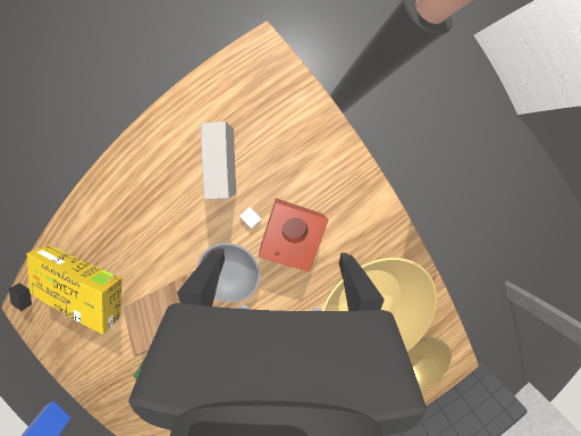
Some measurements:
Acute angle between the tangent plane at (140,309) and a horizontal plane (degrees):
38
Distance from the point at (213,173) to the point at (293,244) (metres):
0.123
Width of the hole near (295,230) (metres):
0.031
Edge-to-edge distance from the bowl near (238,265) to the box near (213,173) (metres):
0.059
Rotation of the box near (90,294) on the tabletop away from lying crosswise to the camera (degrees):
17
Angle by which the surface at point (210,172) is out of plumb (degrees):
90
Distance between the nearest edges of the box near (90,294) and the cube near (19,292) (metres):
0.087
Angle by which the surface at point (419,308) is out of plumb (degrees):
33
